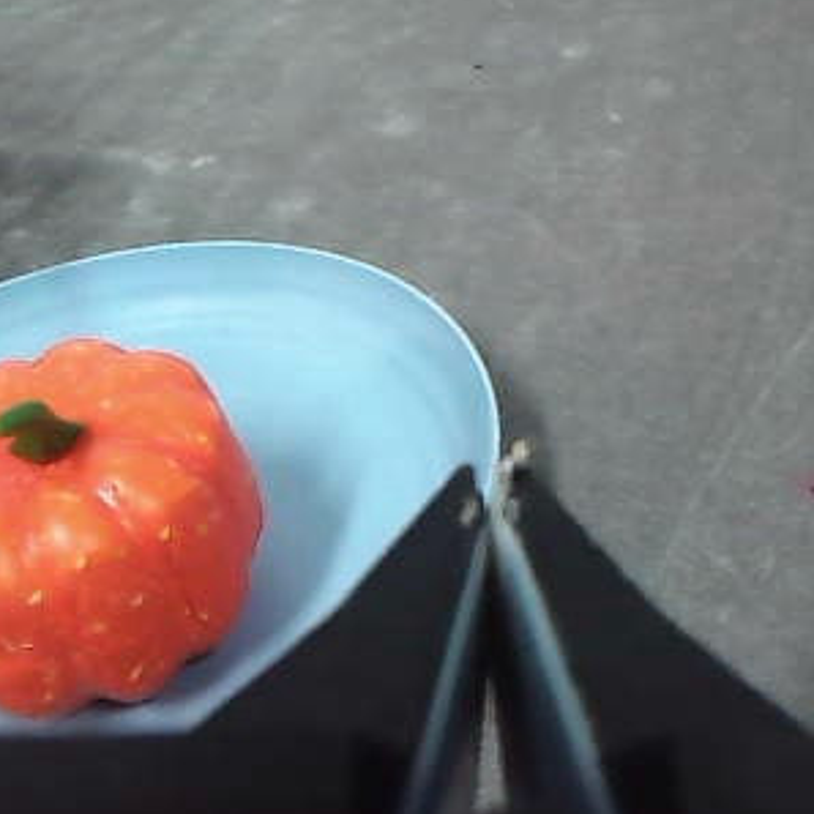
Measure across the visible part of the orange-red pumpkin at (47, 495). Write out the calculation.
True span: about 7.9 cm
Opposite edges: (1, 362), (118, 700)
Span in pixels = sqrt((118 - 1)^2 + (700 - 362)^2) = 358 px
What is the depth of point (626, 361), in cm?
33.9
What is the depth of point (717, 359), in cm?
33.5
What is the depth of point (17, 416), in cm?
24.5
